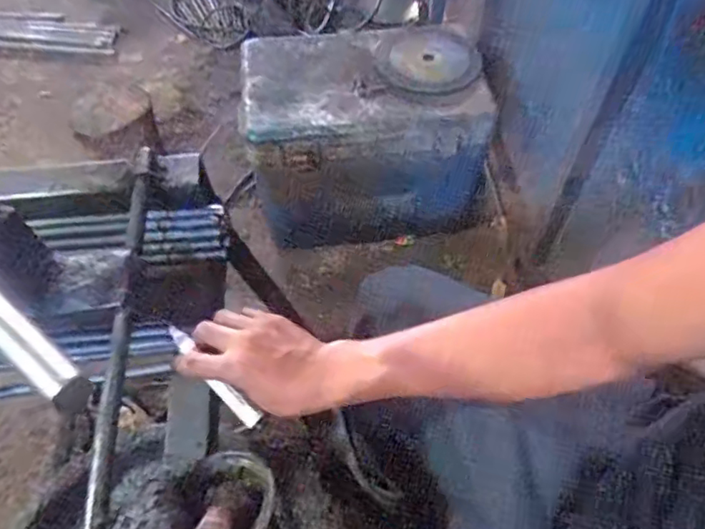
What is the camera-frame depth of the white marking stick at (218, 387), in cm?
49.4
